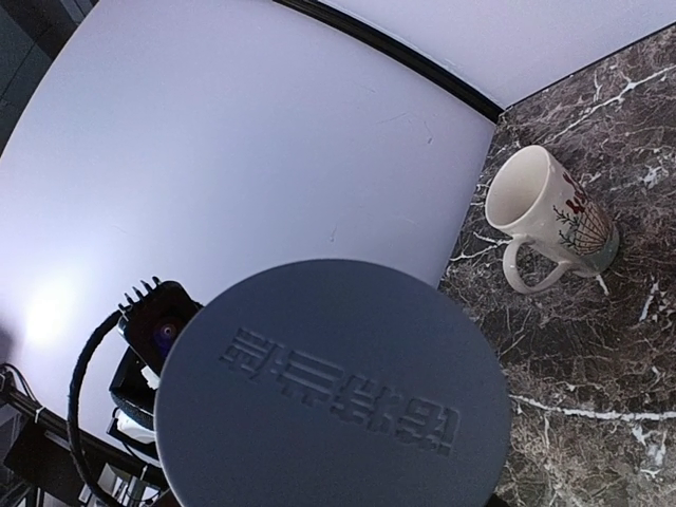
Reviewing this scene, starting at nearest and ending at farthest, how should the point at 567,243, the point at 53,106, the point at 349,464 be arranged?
the point at 349,464 < the point at 567,243 < the point at 53,106

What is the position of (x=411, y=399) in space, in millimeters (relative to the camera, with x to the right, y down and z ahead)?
(18, 31, 71)

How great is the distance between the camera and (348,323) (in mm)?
83

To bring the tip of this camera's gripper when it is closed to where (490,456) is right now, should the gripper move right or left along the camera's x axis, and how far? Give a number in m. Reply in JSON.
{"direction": "right", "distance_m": 0.033}

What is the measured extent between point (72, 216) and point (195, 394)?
683mm

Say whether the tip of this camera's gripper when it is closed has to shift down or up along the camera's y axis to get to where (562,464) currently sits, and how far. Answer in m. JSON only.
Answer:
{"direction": "down", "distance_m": 0.145}

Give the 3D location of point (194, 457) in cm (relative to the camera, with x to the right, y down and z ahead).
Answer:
(-2.5, 3.8, 5.7)

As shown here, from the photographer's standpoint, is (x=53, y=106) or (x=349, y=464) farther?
(x=53, y=106)

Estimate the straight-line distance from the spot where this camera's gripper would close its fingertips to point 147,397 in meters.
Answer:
0.179

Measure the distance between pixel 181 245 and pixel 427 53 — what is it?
0.628 m

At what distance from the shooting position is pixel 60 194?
22.01 inches

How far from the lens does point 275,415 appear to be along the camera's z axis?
6.6cm

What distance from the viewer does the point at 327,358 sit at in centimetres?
7.6

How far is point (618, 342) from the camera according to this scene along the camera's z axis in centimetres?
25.8

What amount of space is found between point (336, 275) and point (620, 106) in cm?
50.7

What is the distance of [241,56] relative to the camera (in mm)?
632

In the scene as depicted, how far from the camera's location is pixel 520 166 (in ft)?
1.078

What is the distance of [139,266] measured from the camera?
59.4 cm

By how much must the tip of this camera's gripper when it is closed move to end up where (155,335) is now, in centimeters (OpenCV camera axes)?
(-7.8, -1.5, 5.5)

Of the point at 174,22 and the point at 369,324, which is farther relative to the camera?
the point at 174,22

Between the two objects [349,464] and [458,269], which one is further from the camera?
[458,269]

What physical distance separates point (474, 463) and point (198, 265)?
0.615 metres

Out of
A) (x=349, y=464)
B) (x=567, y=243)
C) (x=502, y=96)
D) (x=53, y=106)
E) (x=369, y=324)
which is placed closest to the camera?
(x=349, y=464)

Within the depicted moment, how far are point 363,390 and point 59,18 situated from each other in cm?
332.3

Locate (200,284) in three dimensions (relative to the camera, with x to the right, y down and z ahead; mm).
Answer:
(-228, 54, 618)

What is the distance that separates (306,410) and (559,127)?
1.952 feet

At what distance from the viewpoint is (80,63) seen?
560 mm
